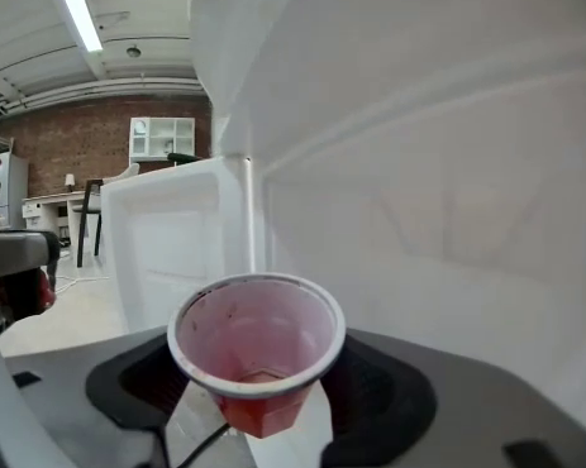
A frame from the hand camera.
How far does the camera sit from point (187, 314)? 8.4 cm
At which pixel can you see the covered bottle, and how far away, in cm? not in view
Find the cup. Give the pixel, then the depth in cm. (256, 335), 10.3 cm
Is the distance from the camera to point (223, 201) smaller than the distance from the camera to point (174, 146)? yes
